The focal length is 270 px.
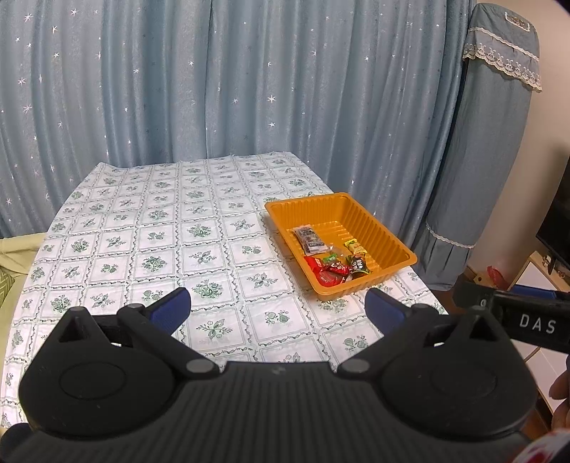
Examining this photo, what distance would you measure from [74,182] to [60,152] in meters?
0.141

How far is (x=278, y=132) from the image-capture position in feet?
3.284

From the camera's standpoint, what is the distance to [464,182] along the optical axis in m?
1.080

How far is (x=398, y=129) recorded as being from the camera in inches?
48.70

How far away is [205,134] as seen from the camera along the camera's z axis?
925mm

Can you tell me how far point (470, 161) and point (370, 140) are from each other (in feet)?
1.730

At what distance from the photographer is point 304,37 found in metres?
0.841

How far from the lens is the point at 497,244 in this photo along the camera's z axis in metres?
1.242

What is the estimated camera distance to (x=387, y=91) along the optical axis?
107.8 centimetres

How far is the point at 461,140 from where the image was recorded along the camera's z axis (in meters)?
1.043

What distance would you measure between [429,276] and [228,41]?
1602 millimetres

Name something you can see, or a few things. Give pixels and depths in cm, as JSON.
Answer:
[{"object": "grey packet", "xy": [310, 240], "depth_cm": 54.9}, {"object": "dark round-label packet", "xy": [359, 265], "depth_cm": 45.9}, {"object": "yellow-green candy", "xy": [355, 246], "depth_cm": 55.3}, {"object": "table", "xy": [150, 228], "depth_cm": 57.9}, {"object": "orange tray", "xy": [388, 238], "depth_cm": 50.1}]

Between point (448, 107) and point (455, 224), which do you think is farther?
point (455, 224)

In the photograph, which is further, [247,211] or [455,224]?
[455,224]

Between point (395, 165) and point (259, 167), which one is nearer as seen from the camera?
point (259, 167)

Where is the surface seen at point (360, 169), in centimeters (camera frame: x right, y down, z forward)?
(39.1, -26.4, 119.9)

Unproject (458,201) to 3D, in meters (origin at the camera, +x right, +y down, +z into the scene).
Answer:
(0.931, -0.124, 1.144)

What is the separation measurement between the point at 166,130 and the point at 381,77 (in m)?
0.944
